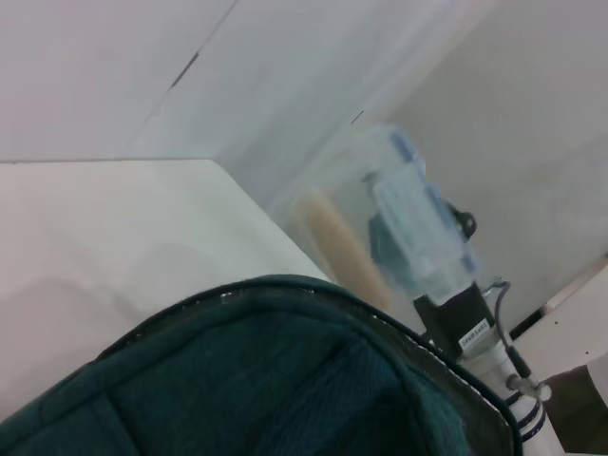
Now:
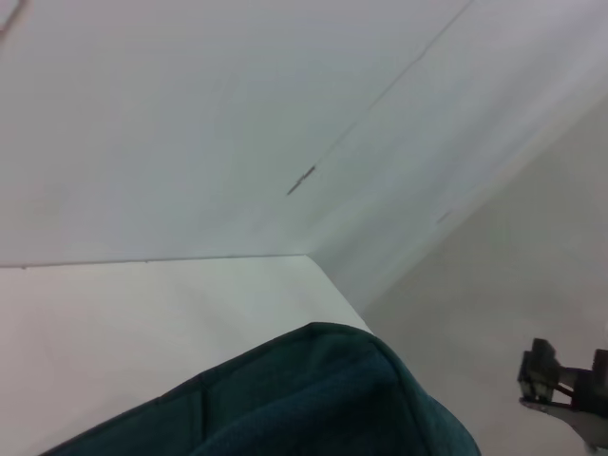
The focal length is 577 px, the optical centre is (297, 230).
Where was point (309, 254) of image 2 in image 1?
[213, 157]
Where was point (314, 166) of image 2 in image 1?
[197, 54]
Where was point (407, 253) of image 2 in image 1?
[325, 159]
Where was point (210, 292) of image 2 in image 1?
[95, 194]
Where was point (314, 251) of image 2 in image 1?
[219, 154]
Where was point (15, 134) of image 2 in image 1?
out of view
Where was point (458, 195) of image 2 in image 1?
[369, 94]
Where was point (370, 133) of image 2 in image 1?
[254, 16]
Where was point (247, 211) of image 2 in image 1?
[126, 105]
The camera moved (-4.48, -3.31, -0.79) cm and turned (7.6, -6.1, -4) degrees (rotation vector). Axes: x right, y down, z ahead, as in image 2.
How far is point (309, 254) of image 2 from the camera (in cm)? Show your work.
Match in image 1: (213, 157)
Lens distortion: small
Without the rotation = (213, 157) rotated by (-7.6, 6.1, 4) degrees = (278, 231)
Disparity in x = 278 − 309 = -31 px
Pixels from centre = 278 − 297 = -19 px
Depth = (focal length × move right − pixels from centre × move ahead) ÷ disparity = (577 × (-4.48) − (-19) × (-0.79)) ÷ (-31) = (-2584.96 − 15.01) ÷ (-31) = -2599.97 ÷ (-31) = 83.9 cm
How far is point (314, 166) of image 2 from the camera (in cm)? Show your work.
Match in image 1: (197, 54)
Lens distortion: small
Without the rotation = (197, 54) rotated by (-7.6, 6.1, 4) degrees = (271, 132)
Disparity in x = 271 − 314 = -43 px
Pixels from centre = 271 − 297 = -26 px
Depth = (focal length × move right − pixels from centre × move ahead) ÷ disparity = (577 × (-4.48) − (-26) × (-0.79)) ÷ (-43) = (-2584.96 − 20.54) ÷ (-43) = -2605.5 ÷ (-43) = 60.6 cm
